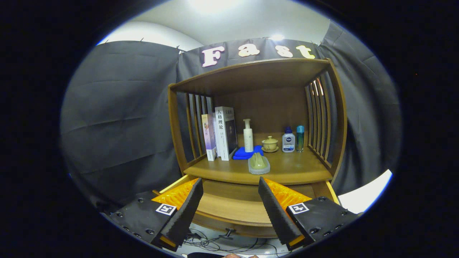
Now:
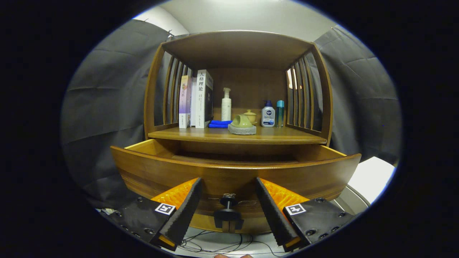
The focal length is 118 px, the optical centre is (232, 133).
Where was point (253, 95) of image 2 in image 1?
[274, 119]
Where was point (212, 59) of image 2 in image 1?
[228, 88]
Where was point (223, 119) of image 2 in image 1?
[246, 149]
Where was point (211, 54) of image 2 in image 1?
[223, 86]
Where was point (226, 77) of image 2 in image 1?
[246, 103]
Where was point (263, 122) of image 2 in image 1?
[283, 148]
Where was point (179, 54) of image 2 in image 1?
[192, 90]
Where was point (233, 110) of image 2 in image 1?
[256, 137]
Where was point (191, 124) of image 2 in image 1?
[218, 155]
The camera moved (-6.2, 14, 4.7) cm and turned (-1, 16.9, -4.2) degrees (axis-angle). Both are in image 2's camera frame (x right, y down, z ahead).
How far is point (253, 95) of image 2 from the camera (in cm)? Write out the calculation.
Match in image 1: (274, 119)
Lens distortion: too large to triangulate
Depth ≈ 57.9 cm
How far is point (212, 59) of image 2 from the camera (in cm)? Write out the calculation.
Match in image 1: (228, 88)
Lens distortion: too large to triangulate
Depth ≈ 44.2 cm
